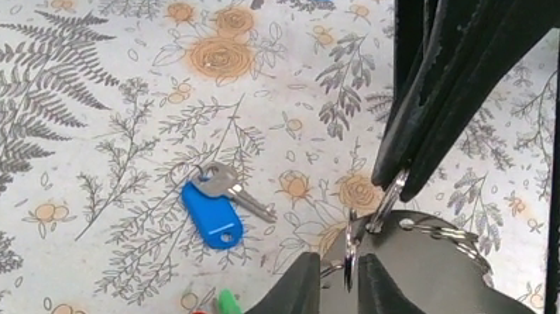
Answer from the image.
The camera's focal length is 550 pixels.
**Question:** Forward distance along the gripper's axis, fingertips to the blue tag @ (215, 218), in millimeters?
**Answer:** 97

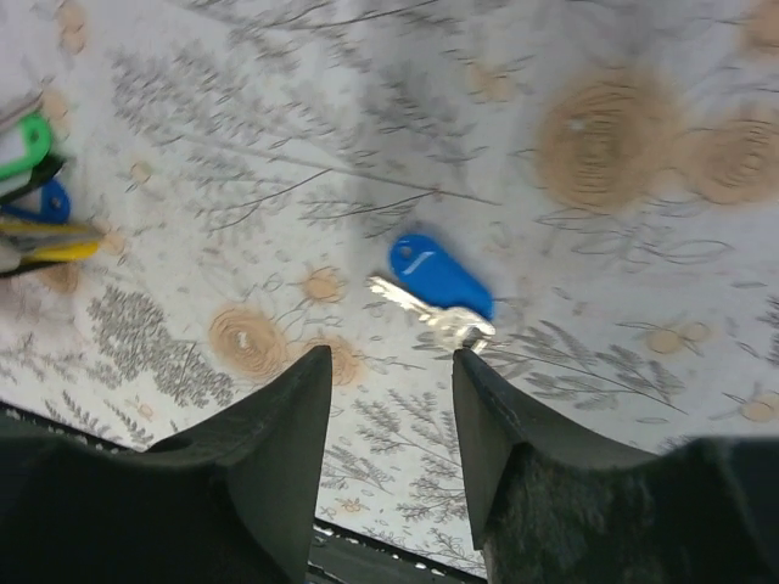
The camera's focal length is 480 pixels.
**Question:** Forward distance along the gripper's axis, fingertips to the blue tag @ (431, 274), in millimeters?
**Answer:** 45

